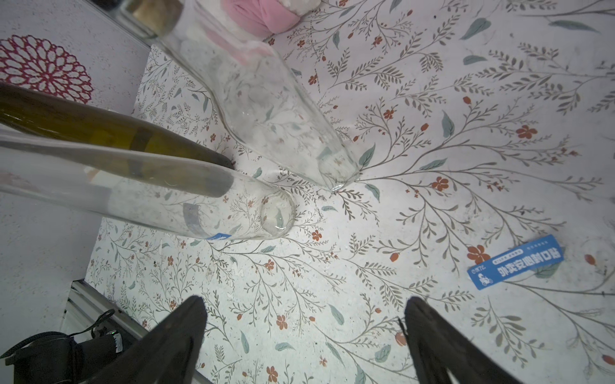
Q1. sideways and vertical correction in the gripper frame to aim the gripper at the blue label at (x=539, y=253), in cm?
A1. right by 21.7 cm, down by 5.3 cm

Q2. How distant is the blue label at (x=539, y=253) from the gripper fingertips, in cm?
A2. 24.1 cm

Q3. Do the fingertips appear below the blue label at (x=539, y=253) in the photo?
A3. yes

